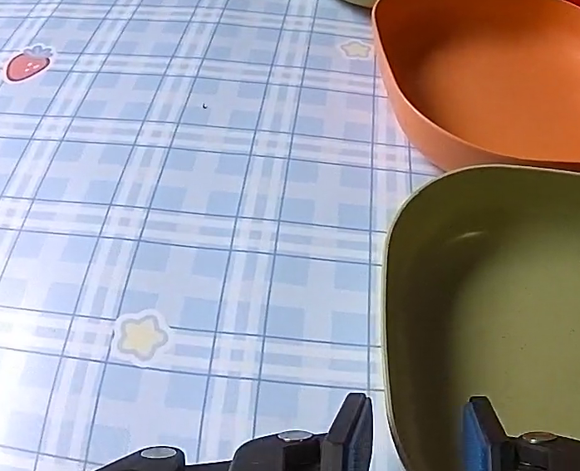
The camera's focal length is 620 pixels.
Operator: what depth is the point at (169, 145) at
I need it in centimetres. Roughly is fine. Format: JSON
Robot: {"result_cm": 27}
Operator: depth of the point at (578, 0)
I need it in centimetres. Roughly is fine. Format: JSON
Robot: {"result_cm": 34}
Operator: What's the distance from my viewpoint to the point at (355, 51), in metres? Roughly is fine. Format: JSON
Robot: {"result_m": 0.32}
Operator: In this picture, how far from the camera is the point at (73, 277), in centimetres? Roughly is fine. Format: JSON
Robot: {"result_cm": 22}
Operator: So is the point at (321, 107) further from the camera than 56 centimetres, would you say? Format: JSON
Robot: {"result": false}
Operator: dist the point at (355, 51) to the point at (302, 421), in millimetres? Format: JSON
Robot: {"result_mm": 204}
